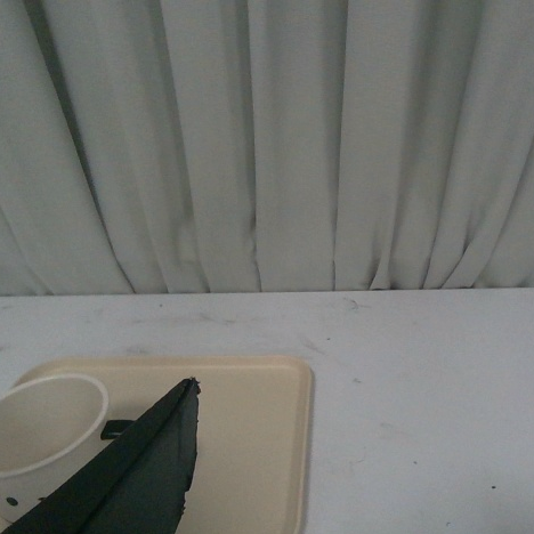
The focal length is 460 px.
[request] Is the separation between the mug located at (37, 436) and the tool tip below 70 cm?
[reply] Yes.
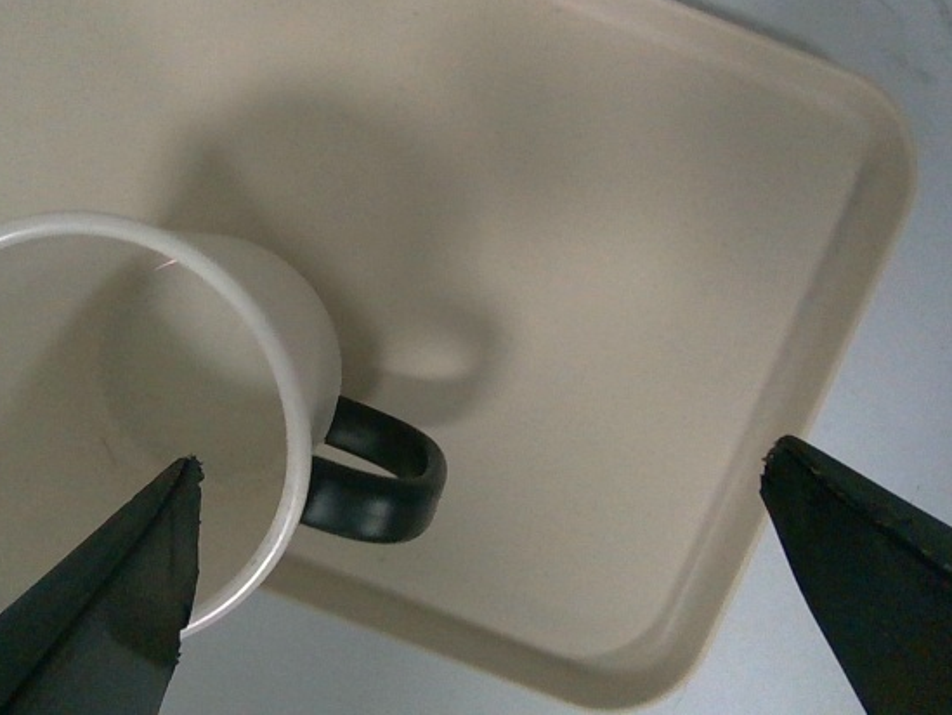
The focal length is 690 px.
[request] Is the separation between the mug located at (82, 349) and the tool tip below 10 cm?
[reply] No.
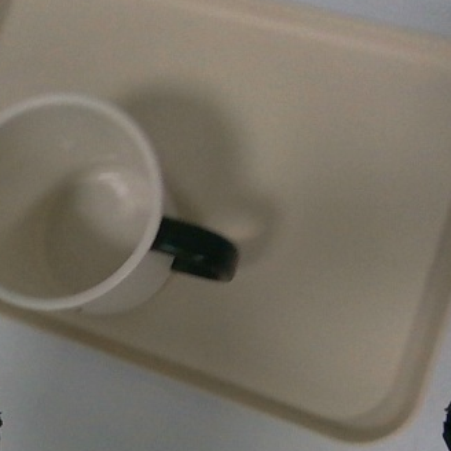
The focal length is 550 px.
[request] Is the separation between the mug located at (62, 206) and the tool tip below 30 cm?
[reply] Yes.
